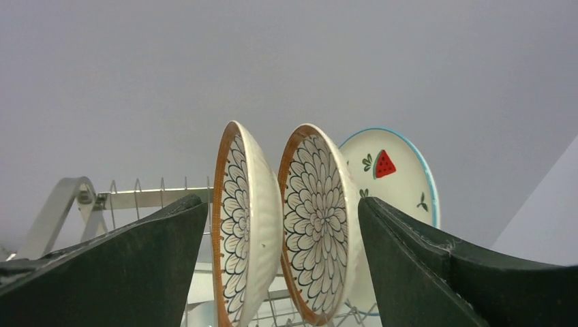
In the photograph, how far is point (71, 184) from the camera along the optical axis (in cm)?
31.4

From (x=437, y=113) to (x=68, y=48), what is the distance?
0.625 meters

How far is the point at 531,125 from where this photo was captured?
1.846 ft

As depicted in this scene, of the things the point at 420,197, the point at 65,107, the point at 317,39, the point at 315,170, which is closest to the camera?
the point at 420,197

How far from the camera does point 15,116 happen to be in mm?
505

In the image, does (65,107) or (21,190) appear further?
(21,190)

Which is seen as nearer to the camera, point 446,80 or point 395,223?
point 395,223

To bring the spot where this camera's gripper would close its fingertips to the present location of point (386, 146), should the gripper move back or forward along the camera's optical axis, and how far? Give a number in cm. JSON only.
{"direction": "forward", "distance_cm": 17.9}

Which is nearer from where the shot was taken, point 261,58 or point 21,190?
point 261,58

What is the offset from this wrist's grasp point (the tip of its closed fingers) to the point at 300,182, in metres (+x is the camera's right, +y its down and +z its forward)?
(0.020, 0.005, 0.211)

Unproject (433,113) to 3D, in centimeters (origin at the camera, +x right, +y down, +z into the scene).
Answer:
(26.8, -9.1, 54.0)

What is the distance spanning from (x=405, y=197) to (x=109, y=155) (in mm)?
527

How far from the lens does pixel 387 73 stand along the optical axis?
1.626 feet

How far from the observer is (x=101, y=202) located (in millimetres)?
373

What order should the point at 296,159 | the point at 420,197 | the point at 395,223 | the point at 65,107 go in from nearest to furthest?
the point at 395,223 → the point at 420,197 → the point at 296,159 → the point at 65,107

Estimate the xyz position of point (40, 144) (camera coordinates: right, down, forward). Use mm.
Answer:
(-453, -34, 538)

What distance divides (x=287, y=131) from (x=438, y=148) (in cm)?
30.2

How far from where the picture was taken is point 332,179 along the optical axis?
12.30 inches

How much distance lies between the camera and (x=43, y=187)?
593 millimetres

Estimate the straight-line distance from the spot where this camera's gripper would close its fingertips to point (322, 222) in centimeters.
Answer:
19.4

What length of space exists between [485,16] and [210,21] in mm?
424

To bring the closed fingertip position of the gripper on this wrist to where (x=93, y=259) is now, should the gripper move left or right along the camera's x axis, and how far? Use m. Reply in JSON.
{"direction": "left", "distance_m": 0.042}

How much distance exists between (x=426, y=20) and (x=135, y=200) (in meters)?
0.502

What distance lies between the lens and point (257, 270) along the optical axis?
20.2cm

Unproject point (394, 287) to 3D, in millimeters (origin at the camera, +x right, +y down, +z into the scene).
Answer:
(38, 44, 103)

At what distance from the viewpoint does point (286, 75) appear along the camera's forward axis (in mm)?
490

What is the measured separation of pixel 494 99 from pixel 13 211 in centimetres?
98.9
